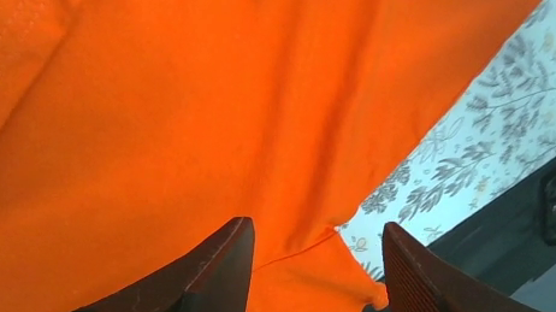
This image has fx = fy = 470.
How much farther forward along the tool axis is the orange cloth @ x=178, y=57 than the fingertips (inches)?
3.9in

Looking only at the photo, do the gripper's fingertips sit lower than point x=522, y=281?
no

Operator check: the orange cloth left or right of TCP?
left

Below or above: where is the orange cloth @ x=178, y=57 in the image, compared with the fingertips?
above

